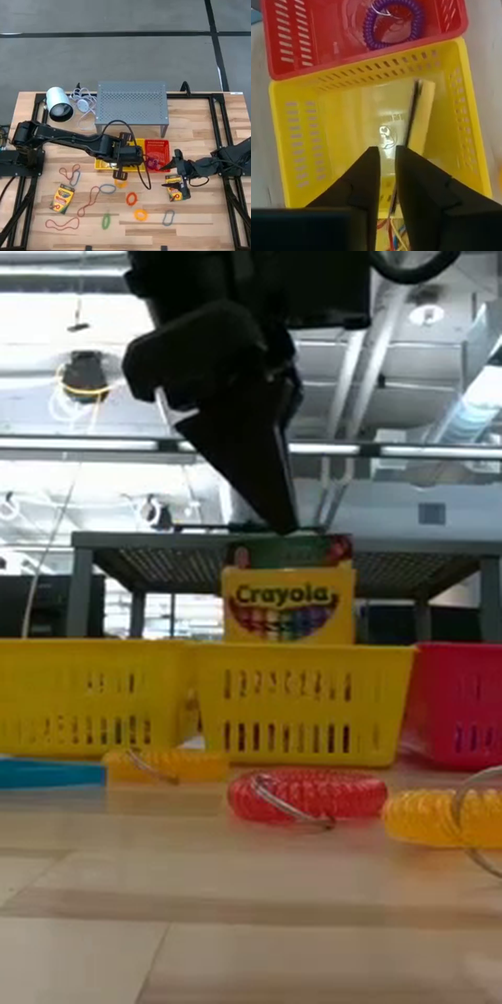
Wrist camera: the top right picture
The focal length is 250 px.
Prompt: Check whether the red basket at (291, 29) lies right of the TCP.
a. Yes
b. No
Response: b

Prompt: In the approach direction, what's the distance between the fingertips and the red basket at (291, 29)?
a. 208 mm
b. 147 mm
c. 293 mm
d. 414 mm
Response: b

